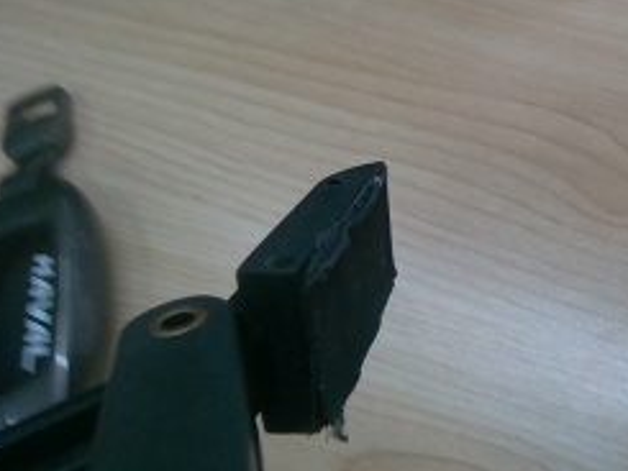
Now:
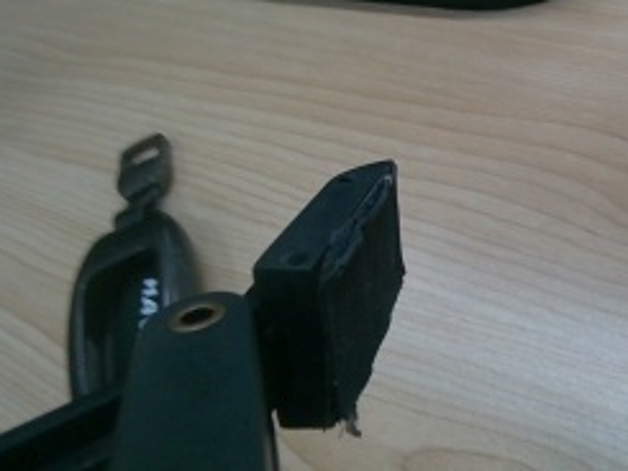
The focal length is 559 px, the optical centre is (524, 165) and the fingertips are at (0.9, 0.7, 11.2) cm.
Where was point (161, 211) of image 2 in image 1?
[59, 177]
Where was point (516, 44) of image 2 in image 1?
[475, 15]
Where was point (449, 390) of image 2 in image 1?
[399, 387]
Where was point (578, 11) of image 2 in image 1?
out of view
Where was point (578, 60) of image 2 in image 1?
[540, 37]
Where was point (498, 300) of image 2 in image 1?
[453, 290]
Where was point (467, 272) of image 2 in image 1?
[420, 258]
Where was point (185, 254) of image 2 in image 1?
[89, 228]
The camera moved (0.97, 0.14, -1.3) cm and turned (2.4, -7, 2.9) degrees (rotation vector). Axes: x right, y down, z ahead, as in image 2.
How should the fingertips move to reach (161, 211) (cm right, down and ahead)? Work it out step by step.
In image 1: (59, 177)
Lens distortion: small
Corrected for the turn = (59, 177) rotated by (-2.4, 7, -2.9) degrees = (165, 218)
Parallax in y = 218 - 211 = 7 px, too small to triangulate
Depth by eye ~ 21.6 cm
Right of the camera ~ -14.2 cm
Down from the camera ~ 1.8 cm
Offset = (right, down, depth) - fingertips = (-14.2, 1.8, 21.6) - (0.9, 0.7, 11.2) = (-15.1, 1.1, 10.4) cm
Between the fingers? no
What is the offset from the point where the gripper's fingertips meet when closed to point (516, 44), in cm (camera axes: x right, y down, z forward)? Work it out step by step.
In image 1: (475, 15)
Lens distortion: small
Corrected for the turn = (475, 15) rotated by (-2.4, 7, -2.9) degrees = (537, 41)
Parallax in x = 537 - 516 = 21 px
Pixels from centre = 537 - 524 = 13 px
Depth = (focal length * move right - pixels from centre * move ahead) / parallax = (559 * 0.97 - 13 * (-1.3)) / 21 = (542.23 - (-16.9)) / 21 = 559.13 / 21 = 26.6 cm
Right of the camera = (x - centre x) * depth / focal length = (516 - 524) * 26.6 / 559 = -0.4 cm
Down from the camera = (y - centre y) * depth / focal length = (44 - 165) * 26.6 / 559 = -5.8 cm
Offset = (right, down, depth) - fingertips = (-0.4, -5.8, 26.6) - (0.9, 0.7, 11.2) = (-1.3, -6.5, 15.4) cm
Between the fingers? no
